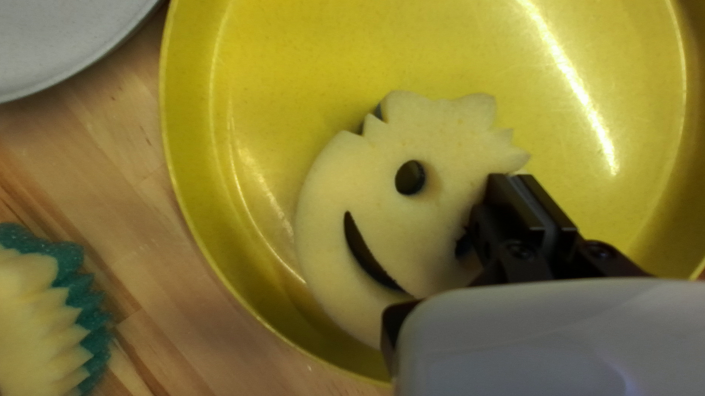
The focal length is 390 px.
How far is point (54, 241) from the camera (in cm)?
19.1
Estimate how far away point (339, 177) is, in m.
0.152
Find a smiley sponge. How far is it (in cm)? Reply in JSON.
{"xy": [390, 228], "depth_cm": 15.4}
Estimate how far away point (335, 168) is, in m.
0.152
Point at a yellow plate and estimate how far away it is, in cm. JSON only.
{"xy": [309, 58], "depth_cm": 17.6}
